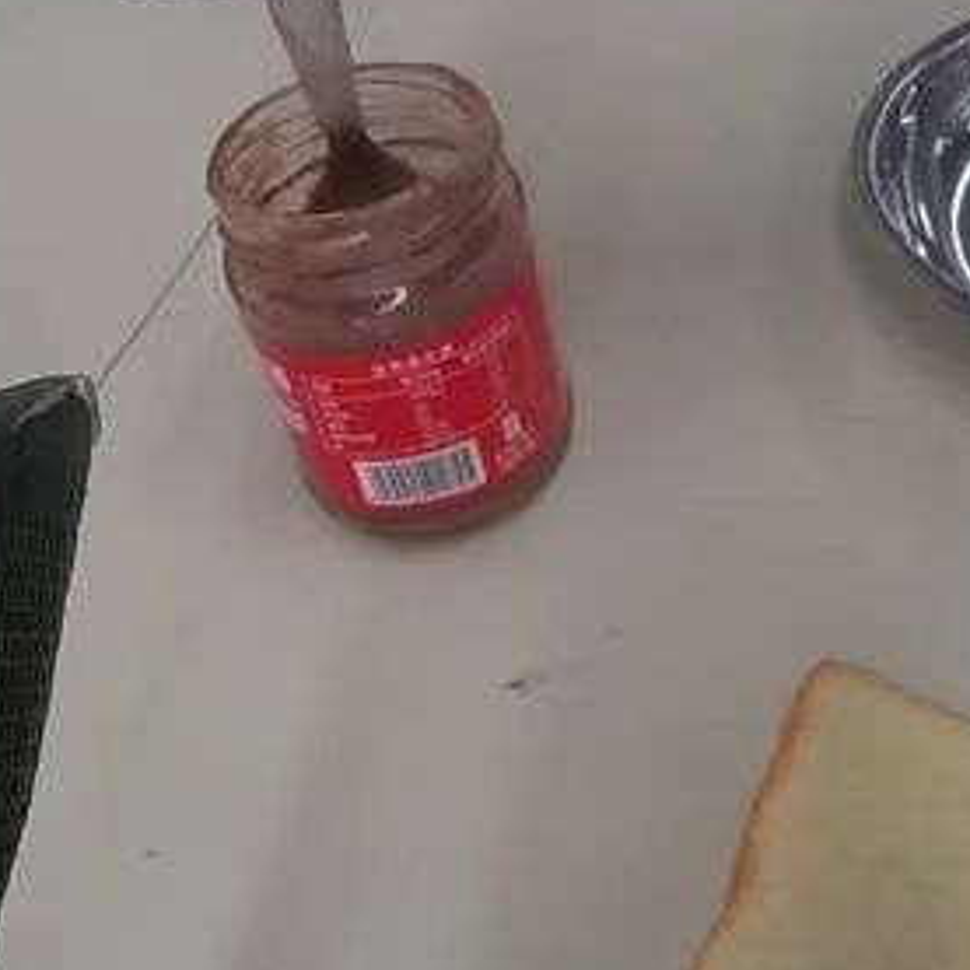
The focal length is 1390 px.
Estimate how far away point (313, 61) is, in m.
0.240
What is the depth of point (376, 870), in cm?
22.1
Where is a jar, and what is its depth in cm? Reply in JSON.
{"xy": [397, 313], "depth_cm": 23.4}
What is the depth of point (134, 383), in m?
0.331
